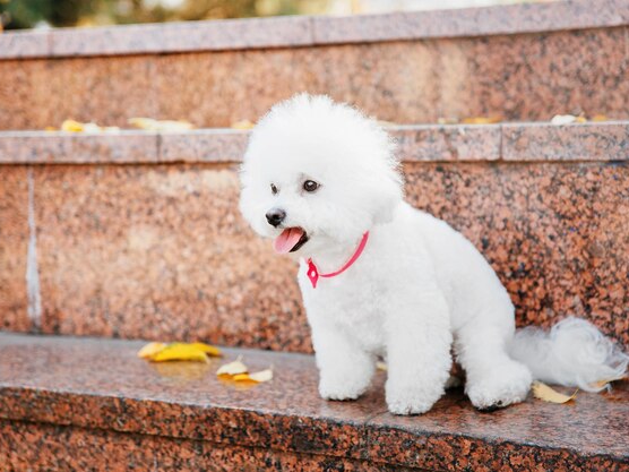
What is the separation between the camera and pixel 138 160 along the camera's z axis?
11.5ft

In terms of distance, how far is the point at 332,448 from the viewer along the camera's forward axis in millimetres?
2392

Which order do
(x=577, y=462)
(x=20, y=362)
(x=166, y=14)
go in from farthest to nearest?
(x=166, y=14), (x=20, y=362), (x=577, y=462)

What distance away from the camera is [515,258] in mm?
2971

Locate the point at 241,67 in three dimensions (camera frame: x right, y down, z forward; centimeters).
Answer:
(-42, -97, 428)

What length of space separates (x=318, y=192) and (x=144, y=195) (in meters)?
1.51

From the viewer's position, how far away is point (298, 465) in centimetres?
248

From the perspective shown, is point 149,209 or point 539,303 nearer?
point 539,303

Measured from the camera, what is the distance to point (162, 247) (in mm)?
3517

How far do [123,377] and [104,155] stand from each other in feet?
3.80

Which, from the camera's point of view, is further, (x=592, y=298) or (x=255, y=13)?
(x=255, y=13)

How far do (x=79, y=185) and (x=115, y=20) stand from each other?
8.46 metres

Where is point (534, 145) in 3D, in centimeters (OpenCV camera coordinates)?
(86, -35, 290)

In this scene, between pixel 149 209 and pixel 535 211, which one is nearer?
pixel 535 211

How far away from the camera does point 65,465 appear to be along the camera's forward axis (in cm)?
274

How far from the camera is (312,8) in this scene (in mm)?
12055

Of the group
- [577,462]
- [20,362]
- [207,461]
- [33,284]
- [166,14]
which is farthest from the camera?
[166,14]

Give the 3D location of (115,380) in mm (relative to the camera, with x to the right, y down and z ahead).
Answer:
(-764, 557, 2857)

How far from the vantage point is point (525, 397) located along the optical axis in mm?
2606

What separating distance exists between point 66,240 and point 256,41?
1544 mm

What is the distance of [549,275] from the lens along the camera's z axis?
9.58 ft

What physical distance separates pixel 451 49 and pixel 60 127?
2392 mm

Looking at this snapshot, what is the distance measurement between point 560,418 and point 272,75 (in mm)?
2598
